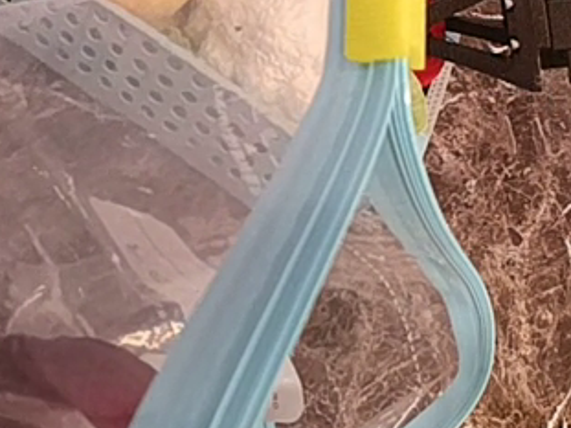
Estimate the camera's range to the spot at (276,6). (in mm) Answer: The camera is 284 millimeters from the spot at (276,6).
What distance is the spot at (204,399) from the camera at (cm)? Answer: It's roughly 7.2 centimeters from the lens.
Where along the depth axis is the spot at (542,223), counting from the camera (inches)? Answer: 20.5 inches from the camera.
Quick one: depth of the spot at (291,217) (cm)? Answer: Somewhere near 8.0 centimeters.
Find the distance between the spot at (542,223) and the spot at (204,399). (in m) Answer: Looks like 0.505 meters.
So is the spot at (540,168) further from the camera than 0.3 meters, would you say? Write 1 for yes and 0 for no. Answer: 1
